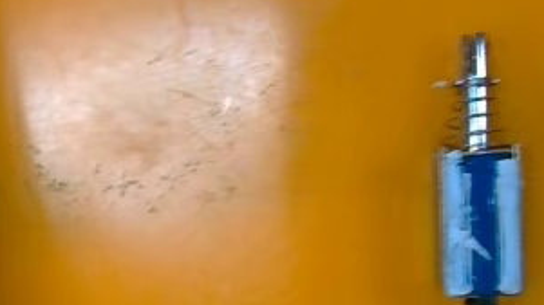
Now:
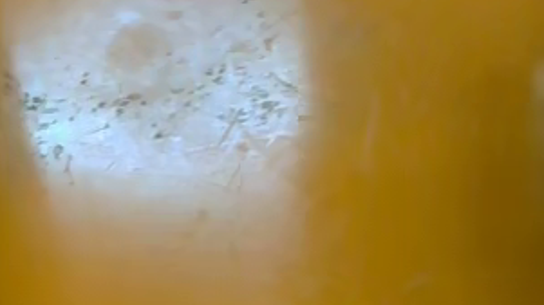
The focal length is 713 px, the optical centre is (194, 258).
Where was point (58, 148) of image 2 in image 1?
[78, 219]
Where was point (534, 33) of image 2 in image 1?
[414, 139]
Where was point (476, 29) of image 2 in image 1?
[374, 137]
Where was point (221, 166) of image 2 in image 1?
[198, 232]
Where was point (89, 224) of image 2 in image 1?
[101, 275]
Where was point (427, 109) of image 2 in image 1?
[342, 192]
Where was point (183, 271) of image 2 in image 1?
out of view
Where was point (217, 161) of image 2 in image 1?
[195, 229]
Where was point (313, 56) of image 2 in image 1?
[262, 154]
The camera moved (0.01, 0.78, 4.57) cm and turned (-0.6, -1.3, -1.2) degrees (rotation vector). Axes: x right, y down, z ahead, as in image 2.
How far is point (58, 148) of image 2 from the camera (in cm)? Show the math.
Same point in image 1: (78, 219)
Lens distortion: small
With the camera's turn undone = (78, 219) rotated by (0.6, 1.3, 1.2) degrees = (95, 209)
Parallax in y = 209 − 148 = 61 px
Pixels from centre = 209 − 258 = -49 px
Depth = (focal length × move down − pixels from centre × move ahead) / parallax = (713 × 0.78 − (-49) × 4.57) / 61 = (556.14 − (-223.93)) / 61 = 780.07 / 61 = 12.8 cm
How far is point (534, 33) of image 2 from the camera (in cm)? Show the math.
Same point in image 1: (414, 139)
Lens distortion: small
With the camera's turn undone = (414, 139) rotated by (0.6, 1.3, 1.2) degrees = (435, 135)
Parallax in y = 135 − 33 = 102 px
Pixels from centre = 135 − 258 = -123 px
Depth = (focal length × move down − pixels from centre × move ahead) / parallax = (713 × 0.78 − (-123) × 4.57) / 102 = (556.14 − (-562.11)) / 102 = 1118.25 / 102 = 11.0 cm
